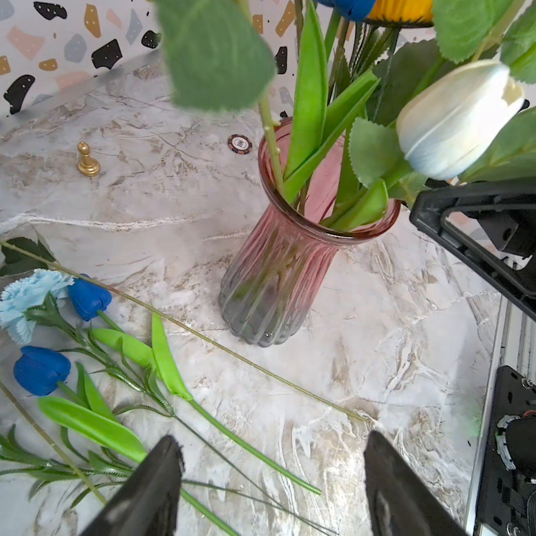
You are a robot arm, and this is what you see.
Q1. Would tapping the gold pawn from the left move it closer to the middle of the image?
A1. yes

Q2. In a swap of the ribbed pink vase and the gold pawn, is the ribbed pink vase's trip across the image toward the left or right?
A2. left

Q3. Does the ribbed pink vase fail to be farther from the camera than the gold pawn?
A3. yes

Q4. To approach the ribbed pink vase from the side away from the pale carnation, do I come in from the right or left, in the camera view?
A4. right

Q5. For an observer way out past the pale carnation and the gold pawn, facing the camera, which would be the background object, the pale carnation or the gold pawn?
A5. the pale carnation

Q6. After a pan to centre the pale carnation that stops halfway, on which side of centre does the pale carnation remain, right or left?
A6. left

